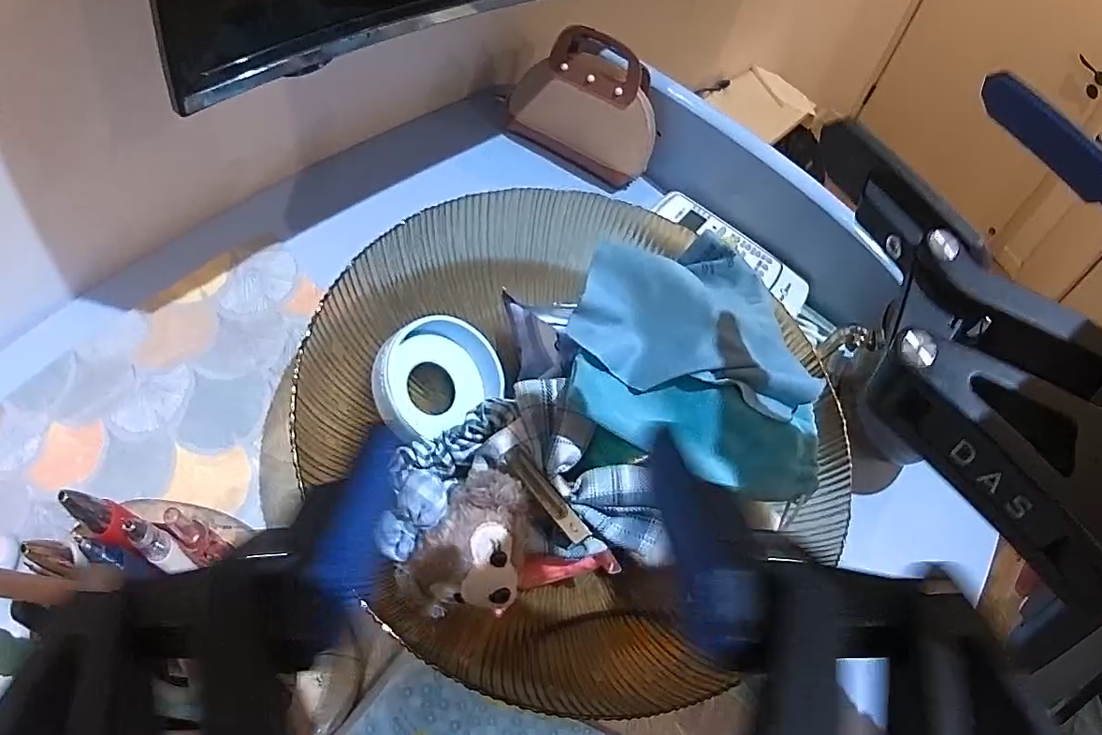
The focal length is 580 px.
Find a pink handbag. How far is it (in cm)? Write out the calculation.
Location: (587, 111)
Edges: (532, 67), (656, 139)
Apparent size = √((656 - 532)² + (139 - 67)²) = 143 px
True size ≈ 10.8 cm
Depth = focal length × true size / apparent size = 580 × 10.8 / 143 = 43.8 cm
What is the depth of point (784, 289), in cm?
37.0
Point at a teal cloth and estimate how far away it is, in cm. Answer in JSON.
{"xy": [718, 439], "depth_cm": 22.2}
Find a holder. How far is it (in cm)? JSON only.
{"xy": [225, 521], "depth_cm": 13.8}
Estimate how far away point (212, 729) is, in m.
0.04
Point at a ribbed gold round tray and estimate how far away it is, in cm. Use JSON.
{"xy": [419, 252], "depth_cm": 29.1}
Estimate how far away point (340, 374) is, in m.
0.25
